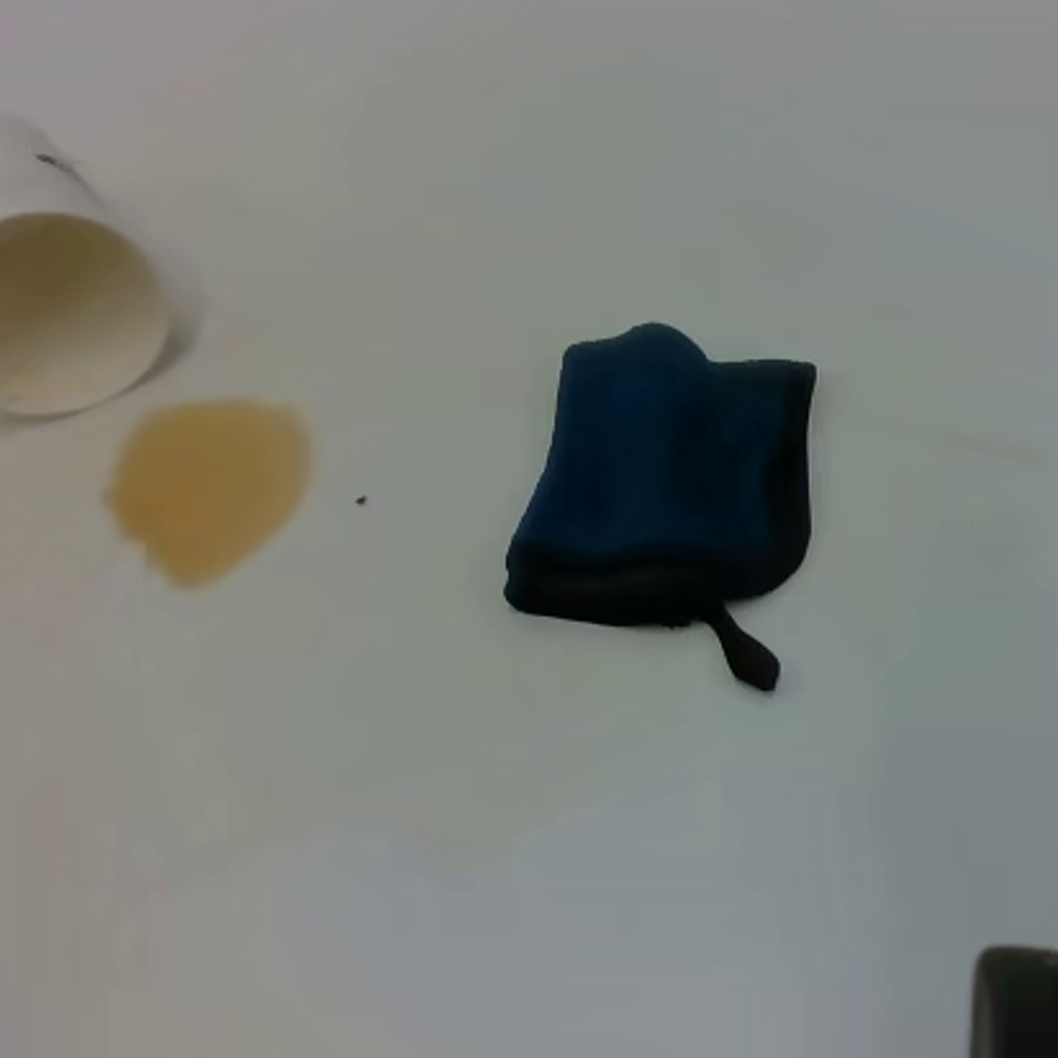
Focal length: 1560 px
Which side of the white paper cup at pixel (44,306) do I nudge, left or right, so it ends up closer to the middle of the image?
=> Left.
If the white paper cup at pixel (44,306) and the stain at pixel (211,481) swapped places, would the white paper cup at pixel (44,306) end up farther right in the picture?
=> Yes.
